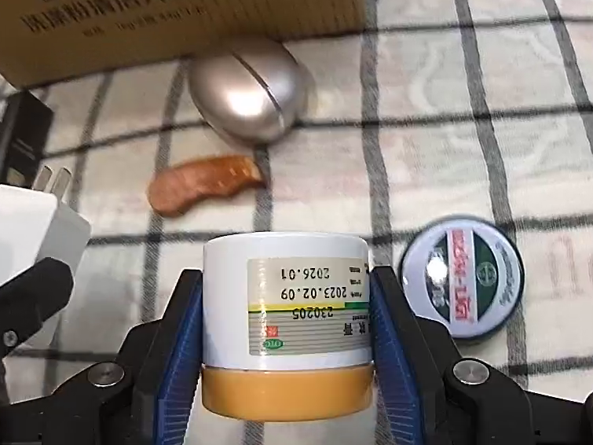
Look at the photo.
What's the depth of the white jar in this frame? Answer in cm. Answer: 9.1 cm
Determine whether the white jar is narrower than 7 cm. Reply YES or NO. Answer: YES
